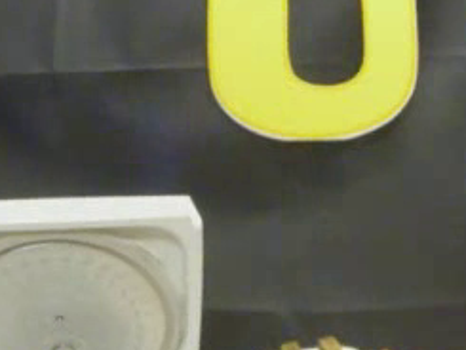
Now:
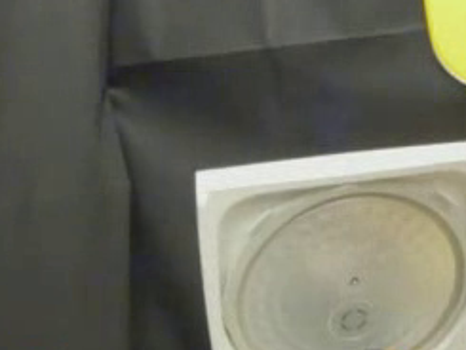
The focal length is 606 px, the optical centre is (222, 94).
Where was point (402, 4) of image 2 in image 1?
[186, 40]
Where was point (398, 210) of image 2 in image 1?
[97, 258]
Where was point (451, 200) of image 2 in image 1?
[154, 253]
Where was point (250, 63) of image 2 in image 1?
[34, 86]
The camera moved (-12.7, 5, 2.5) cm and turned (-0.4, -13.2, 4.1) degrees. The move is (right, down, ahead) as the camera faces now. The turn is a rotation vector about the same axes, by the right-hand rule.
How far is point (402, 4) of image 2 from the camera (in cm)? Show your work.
Match in image 1: (186, 40)
Lens distortion: too large to triangulate
Estimated depth ≈ 89.6 cm
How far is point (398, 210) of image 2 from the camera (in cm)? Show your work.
Match in image 1: (97, 258)
Lens distortion: too large to triangulate
Estimated depth ≈ 47.8 cm
